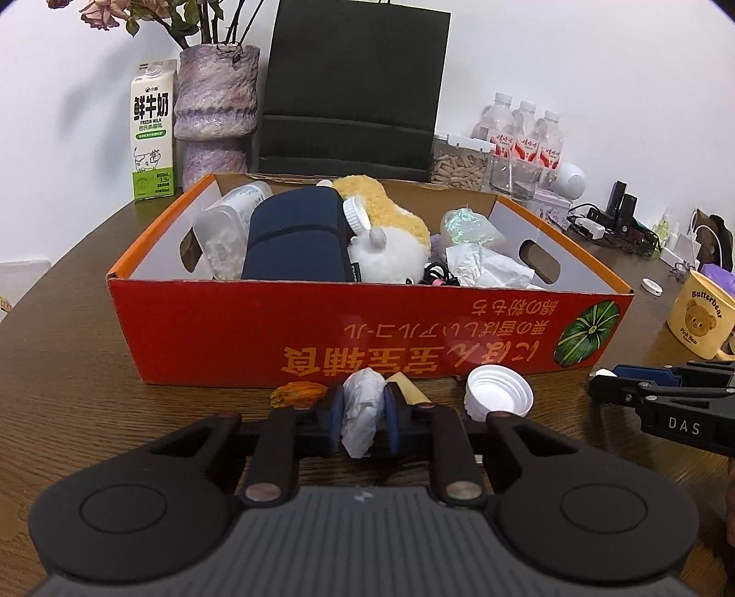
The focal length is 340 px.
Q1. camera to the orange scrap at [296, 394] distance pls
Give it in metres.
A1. 0.168 m

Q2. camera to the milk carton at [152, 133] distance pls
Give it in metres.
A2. 0.407 m

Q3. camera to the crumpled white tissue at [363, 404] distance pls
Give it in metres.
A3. 0.129 m

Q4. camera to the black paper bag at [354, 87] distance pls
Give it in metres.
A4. 0.415 m

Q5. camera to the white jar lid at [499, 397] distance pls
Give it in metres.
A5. 0.176 m

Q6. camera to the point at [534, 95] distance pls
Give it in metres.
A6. 0.530 m

